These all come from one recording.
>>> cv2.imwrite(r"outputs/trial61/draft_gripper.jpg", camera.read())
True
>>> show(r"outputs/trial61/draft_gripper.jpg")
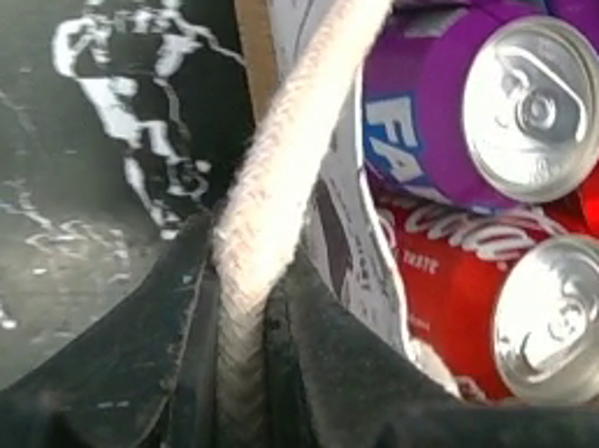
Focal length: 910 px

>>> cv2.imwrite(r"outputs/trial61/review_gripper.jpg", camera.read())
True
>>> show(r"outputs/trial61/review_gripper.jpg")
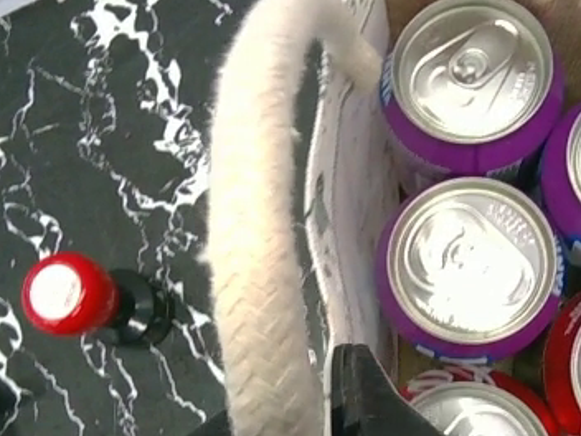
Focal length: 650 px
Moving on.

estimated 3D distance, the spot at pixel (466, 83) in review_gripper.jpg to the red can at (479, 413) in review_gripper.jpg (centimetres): 11
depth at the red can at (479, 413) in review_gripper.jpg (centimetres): 19
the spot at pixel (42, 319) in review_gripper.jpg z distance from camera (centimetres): 28
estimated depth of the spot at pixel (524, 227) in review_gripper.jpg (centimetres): 20
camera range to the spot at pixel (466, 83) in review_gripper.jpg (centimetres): 22
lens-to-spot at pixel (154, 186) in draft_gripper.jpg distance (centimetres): 34
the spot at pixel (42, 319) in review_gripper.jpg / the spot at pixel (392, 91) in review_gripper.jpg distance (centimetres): 17
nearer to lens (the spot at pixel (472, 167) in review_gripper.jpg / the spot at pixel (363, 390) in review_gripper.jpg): spot at pixel (363, 390) in review_gripper.jpg
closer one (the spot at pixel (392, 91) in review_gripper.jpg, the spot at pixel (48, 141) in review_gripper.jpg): spot at pixel (392, 91) in review_gripper.jpg
